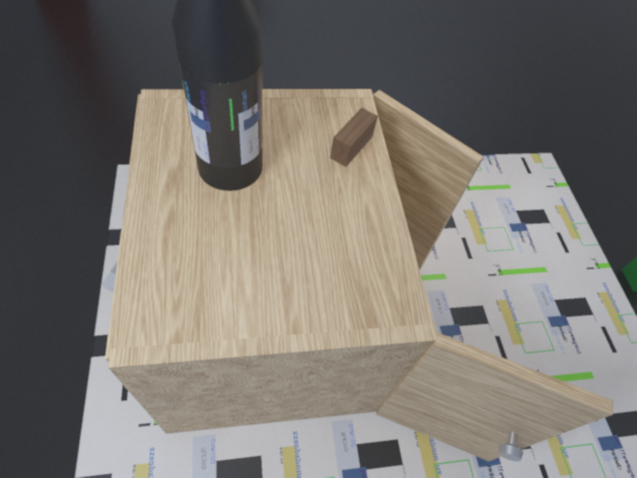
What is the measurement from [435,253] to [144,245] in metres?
0.56

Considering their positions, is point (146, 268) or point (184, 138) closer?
point (146, 268)

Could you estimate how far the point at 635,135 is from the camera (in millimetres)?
2158

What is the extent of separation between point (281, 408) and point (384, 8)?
2.44 metres

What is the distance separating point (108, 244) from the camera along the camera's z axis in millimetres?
824

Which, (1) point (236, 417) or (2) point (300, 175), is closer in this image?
(2) point (300, 175)

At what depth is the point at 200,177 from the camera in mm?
545

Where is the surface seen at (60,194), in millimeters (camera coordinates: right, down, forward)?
(-922, -158, 1677)

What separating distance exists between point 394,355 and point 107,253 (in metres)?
0.56

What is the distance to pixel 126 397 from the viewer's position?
0.69m

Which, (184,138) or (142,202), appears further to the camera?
(184,138)

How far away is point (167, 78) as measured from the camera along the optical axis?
206.4 centimetres

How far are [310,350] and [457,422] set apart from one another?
0.918 ft

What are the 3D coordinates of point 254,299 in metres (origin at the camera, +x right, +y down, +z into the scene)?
(-0.064, 0.061, 0.468)

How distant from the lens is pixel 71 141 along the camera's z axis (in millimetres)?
1817

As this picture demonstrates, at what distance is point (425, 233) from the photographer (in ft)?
2.50

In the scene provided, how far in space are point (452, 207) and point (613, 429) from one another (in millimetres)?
435

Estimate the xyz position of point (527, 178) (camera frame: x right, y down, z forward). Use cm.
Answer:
(44.9, -13.1, 101.0)

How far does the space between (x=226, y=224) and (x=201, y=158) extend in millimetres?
76

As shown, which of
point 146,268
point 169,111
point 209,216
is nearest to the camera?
point 146,268

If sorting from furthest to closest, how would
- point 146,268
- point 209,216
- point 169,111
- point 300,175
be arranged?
point 169,111 > point 300,175 > point 209,216 > point 146,268

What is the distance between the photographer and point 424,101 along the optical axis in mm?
2146

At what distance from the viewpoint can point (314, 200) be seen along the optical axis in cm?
54.3
